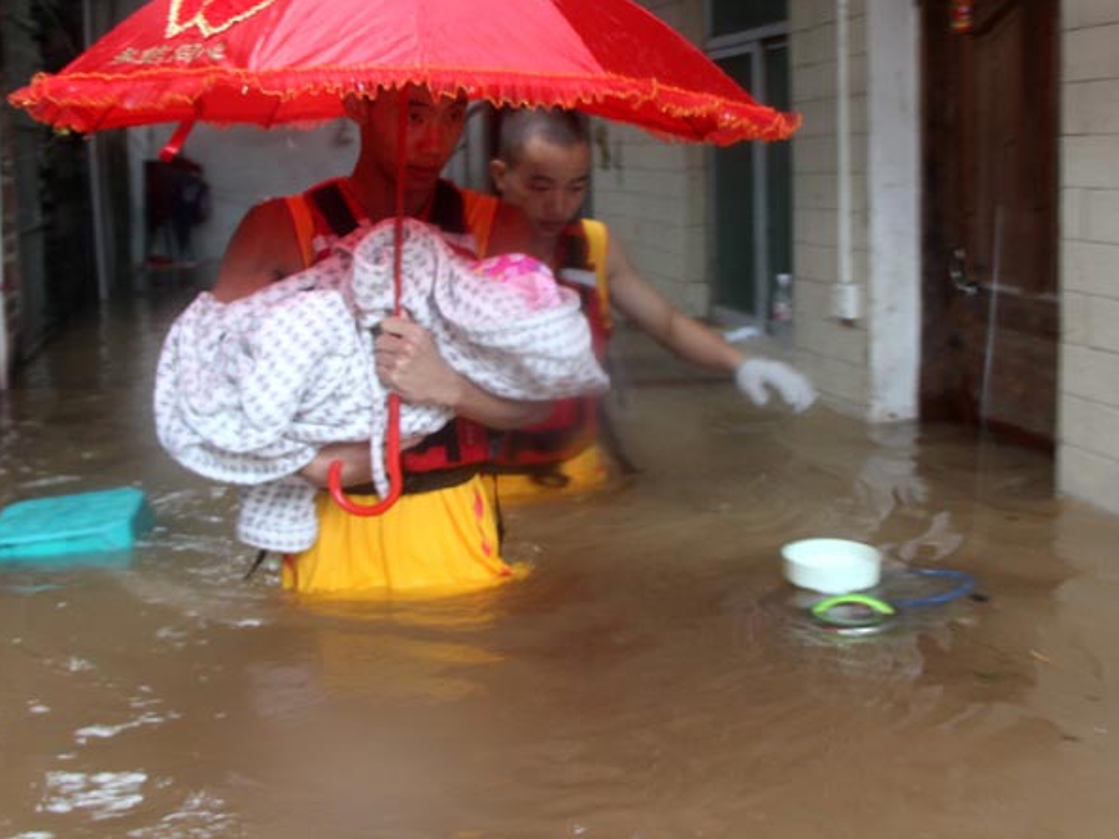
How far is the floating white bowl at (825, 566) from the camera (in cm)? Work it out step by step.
Endpoints: (782, 566), (881, 566)
Actual span ~ 27.3 cm
Apparent span = 881 - 782 = 99 px
Focal length ~ 1260 px
Distance from the camera = focal length * actual span / apparent span = 1260 * 27.3 / 99 = 347.5 cm
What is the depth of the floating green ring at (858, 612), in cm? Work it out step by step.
Endpoints: (809, 610), (896, 610)
Actual span ~ 23.1 cm
Apparent span = 896 - 809 = 87 px
Distance from the camera = focal length * actual span / apparent span = 1260 * 23.1 / 87 = 334.6 cm
